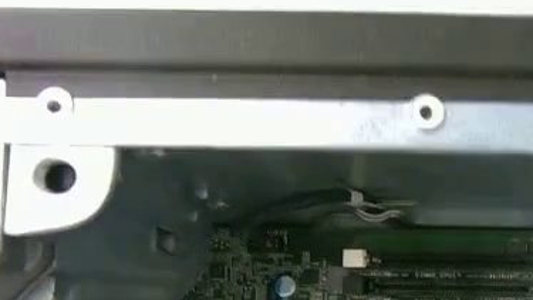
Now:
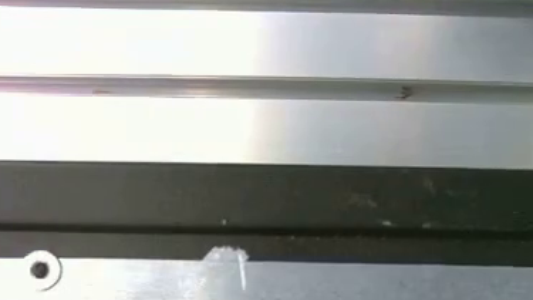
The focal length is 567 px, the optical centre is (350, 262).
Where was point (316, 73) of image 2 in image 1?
hidden
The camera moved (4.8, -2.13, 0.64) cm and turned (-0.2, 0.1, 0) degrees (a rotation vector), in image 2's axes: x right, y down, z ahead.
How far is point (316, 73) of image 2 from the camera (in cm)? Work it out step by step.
In image 1: hidden, so can't triangulate
Estimated depth ≈ 24.5 cm
